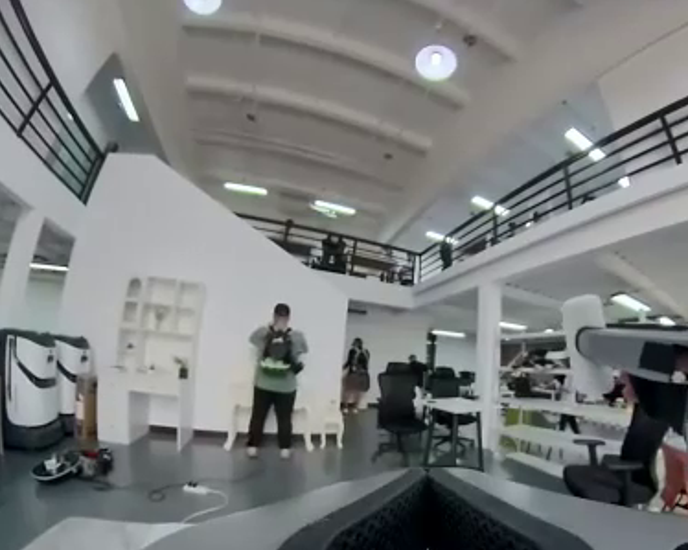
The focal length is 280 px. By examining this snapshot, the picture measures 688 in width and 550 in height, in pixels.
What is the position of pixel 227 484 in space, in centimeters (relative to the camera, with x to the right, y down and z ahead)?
(-111.5, 170.4, 200.0)

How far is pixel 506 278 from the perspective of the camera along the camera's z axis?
11.226 ft

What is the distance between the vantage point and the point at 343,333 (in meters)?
4.01

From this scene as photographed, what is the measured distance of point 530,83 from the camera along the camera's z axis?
3594 mm

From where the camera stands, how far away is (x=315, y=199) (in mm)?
8947

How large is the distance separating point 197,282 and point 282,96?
4.40 m

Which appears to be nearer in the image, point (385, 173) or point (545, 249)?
point (545, 249)

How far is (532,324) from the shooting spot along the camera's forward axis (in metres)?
5.35

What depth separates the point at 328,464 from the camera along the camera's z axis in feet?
8.60

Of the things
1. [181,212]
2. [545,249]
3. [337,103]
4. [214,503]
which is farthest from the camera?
[337,103]

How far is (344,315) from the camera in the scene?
161.36 inches

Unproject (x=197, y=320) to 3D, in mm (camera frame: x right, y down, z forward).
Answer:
(-1867, 517, 3502)

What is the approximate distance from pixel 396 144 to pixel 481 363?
18.176ft

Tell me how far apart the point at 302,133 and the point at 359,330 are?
16.094ft

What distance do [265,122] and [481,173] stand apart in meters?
5.32

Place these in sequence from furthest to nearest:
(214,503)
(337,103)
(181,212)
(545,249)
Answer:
(337,103) > (181,212) > (545,249) > (214,503)

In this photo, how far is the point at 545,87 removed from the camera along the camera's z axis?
3.31 m

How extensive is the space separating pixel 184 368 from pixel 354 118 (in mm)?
5672

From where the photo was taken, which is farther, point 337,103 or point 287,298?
point 337,103

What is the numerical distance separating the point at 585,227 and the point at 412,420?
3.04m

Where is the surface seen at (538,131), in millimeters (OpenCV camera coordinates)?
(3844, -3298, 4854)

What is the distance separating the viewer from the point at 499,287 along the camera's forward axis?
3.67m

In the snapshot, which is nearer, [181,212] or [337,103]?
[181,212]
